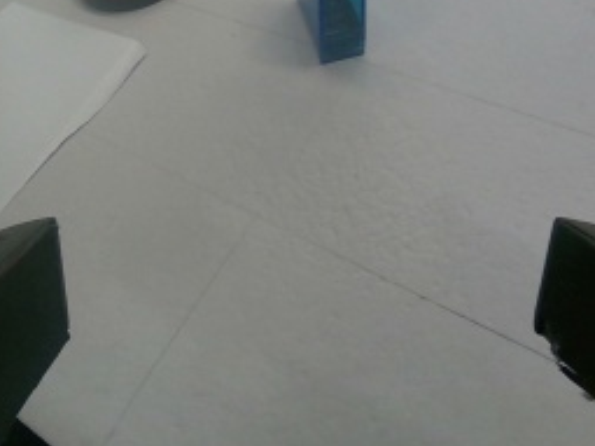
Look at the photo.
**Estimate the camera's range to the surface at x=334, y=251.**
19.3 centimeters.

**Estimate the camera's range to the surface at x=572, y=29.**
23.4 centimeters.

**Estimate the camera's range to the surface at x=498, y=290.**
18.2 centimeters.

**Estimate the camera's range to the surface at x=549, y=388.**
16.6 centimeters.

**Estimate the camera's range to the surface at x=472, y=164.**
20.6 centimeters.

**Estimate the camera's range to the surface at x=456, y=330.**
17.7 centimeters.

